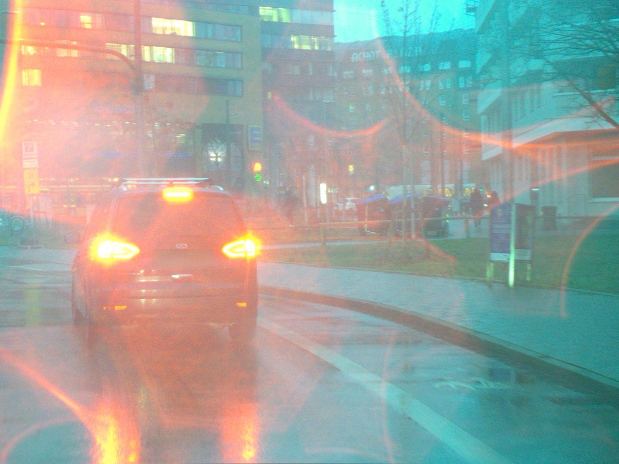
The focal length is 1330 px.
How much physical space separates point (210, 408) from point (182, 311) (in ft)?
3.29

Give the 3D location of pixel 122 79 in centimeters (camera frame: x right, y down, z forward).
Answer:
(-671, -545, 4739)

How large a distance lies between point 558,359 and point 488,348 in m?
1.83

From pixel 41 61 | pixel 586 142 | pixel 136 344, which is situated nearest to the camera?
pixel 136 344

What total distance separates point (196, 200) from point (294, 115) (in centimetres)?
132

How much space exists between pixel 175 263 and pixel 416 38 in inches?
617

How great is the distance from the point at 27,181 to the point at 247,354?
35007 millimetres

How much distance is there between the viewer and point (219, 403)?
13.3m

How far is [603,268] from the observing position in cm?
2456

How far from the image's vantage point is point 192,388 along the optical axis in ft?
43.5

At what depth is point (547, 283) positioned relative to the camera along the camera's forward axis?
2018 centimetres

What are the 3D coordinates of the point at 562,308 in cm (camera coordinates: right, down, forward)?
(316, 95, 1663)

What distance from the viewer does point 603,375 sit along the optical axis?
37.9 feet

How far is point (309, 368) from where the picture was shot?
521 inches

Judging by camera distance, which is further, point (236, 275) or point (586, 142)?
point (586, 142)

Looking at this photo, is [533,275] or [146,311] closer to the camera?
[146,311]

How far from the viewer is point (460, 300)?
18.4 metres

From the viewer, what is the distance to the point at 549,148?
69.3 m

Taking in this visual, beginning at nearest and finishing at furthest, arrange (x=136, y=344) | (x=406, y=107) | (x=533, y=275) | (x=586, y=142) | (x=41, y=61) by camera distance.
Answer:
(x=136, y=344)
(x=533, y=275)
(x=406, y=107)
(x=41, y=61)
(x=586, y=142)

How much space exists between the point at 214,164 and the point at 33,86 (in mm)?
34860

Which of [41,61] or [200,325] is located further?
[41,61]

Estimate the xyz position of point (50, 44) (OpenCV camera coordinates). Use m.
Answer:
(-9.20, -6.60, 46.80)

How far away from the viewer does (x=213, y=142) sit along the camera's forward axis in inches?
526
